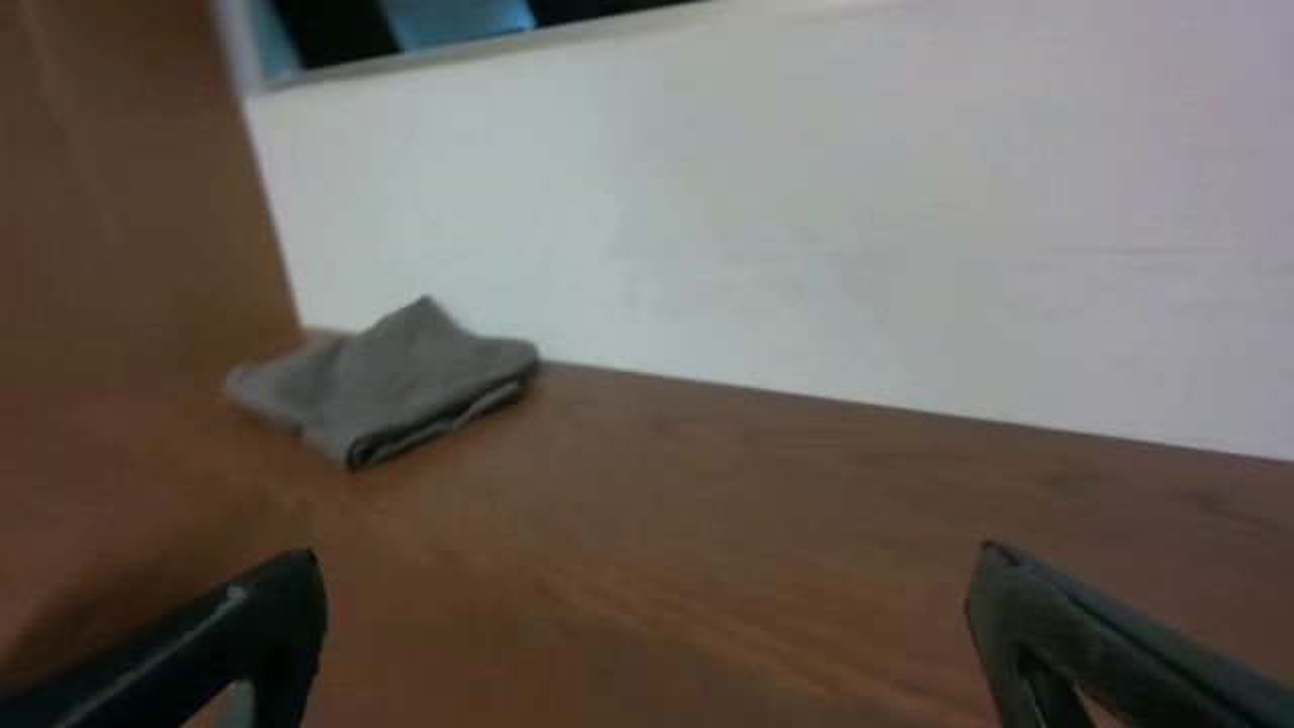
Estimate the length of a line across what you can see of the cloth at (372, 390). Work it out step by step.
Real size ≈ 25.4 cm
Endpoints: (281, 425), (508, 340)
Size in pixels = √((508 - 281)² + (425 - 340)²) = 242 px
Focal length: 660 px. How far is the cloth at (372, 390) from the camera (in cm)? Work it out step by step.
Depth = focal length · real size / size in pixels = 660 · 25.4 / 242 = 69.3 cm
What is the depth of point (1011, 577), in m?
0.085
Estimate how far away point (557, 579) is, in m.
0.426
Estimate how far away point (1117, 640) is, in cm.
6.7
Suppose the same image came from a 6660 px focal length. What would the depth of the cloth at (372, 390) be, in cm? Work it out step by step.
Depth = focal length · real size / size in pixels = 6660 · 25.4 / 242 = 699.0 cm
